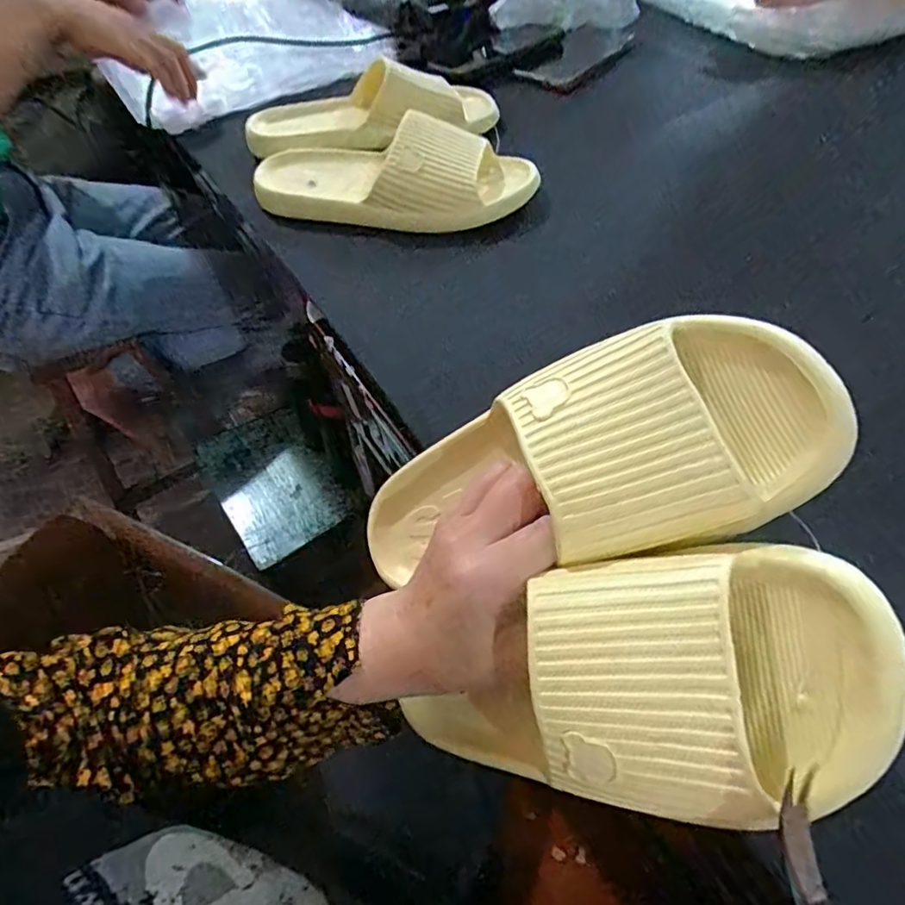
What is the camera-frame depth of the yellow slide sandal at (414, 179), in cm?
50.2
